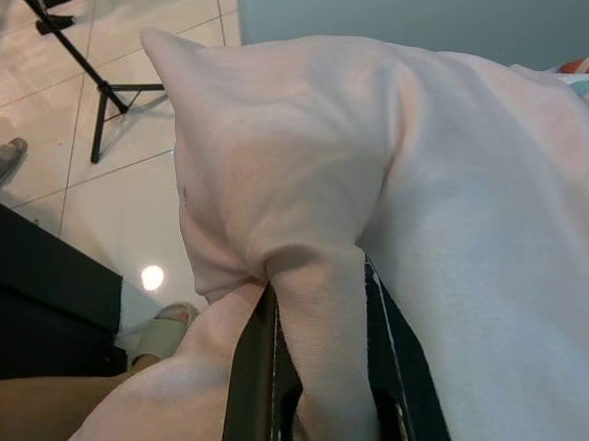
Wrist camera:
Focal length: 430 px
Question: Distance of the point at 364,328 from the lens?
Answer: 0.070 meters

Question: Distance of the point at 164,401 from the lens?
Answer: 0.099 meters

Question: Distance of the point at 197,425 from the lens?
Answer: 0.090 meters

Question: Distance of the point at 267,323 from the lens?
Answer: 0.074 meters

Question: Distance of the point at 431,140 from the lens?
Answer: 0.129 meters

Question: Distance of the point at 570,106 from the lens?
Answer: 0.160 meters

